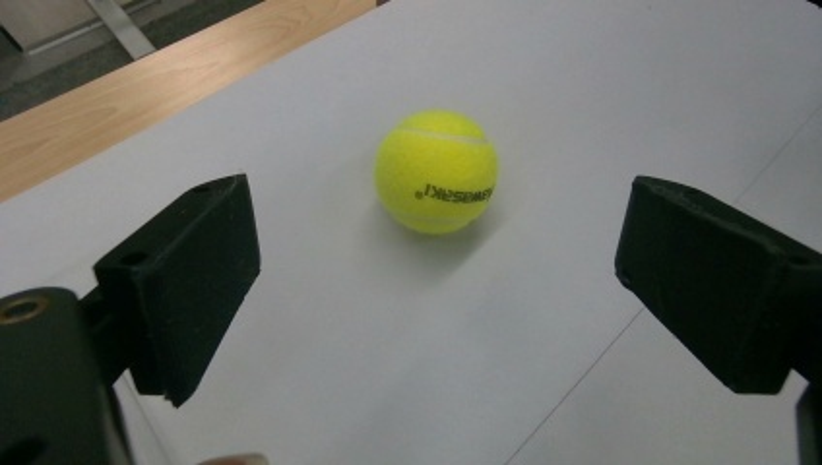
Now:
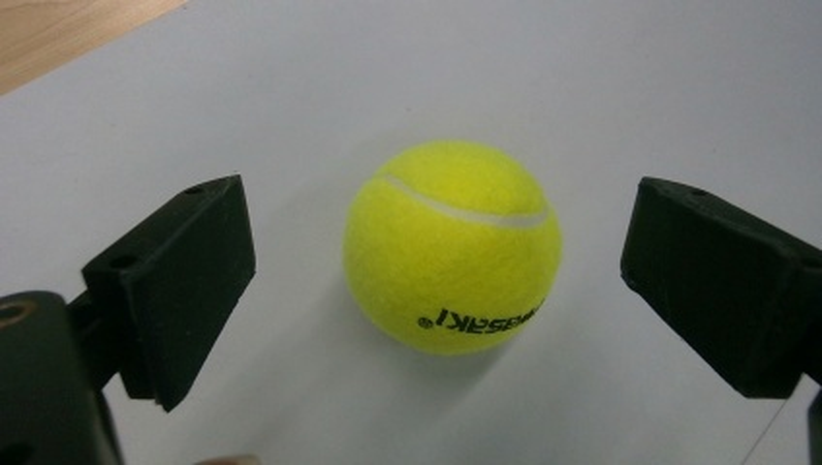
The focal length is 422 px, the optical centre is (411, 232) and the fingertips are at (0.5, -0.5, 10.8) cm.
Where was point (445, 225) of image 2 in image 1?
[427, 141]
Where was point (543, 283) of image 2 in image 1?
[485, 176]
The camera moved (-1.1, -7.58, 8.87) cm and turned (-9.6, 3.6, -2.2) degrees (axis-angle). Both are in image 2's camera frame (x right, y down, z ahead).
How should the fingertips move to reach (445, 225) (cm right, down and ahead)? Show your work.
Match in image 1: (427, 141)
Lens distortion: small
Without the rotation = (427, 141) rotated by (9.6, -3.6, 2.2) degrees = (406, 64)
Parallax in y = 64 - 225 = -161 px
Pixels from centre = 64 - 232 = -168 px
Depth = (focal length * move down - pixels from centre * move ahead) / parallax = (422 * (-7.58) - (-168) * 8.87) / (-161) = (-3198.76 - (-1490.16)) / (-161) = -1708.6 / (-161) = 10.6 cm
Right of the camera = (x - centre x) * depth / focal length = (445 - 411) * 10.6 / 422 = 0.9 cm
Down from the camera = (y - centre y) * depth / focal length = (225 - 232) * 10.6 / 422 = -0.2 cm
Offset = (right, down, depth) - fingertips = (0.9, -0.2, 10.6) - (0.5, -0.5, 10.8) = (0.4, 0.3, -0.2) cm
Would the fingertips close on that exact spot? yes
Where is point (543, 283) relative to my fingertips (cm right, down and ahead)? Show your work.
Match in image 1: (485, 176)
Lens distortion: small
Without the rotation = (485, 176) rotated by (9.6, -3.6, 2.2) degrees = (464, 105)
Parallax in y = 105 - 283 = -178 px
Pixels from centre = 105 - 232 = -127 px
Depth = (focal length * move down - pixels from centre * move ahead) / parallax = (422 * (-7.58) - (-127) * 8.87) / (-178) = (-3198.76 - (-1126.49)) / (-178) = -2072.27 / (-178) = 11.6 cm
Right of the camera = (x - centre x) * depth / focal length = (543 - 411) * 11.6 / 422 = 3.6 cm
Down from the camera = (y - centre y) * depth / focal length = (283 - 232) * 11.6 / 422 = 1.4 cm
Offset = (right, down, depth) - fingertips = (3.6, 1.4, 11.6) - (0.5, -0.5, 10.8) = (3.1, 1.9, 0.8) cm
Would the fingertips close on that exact spot? no
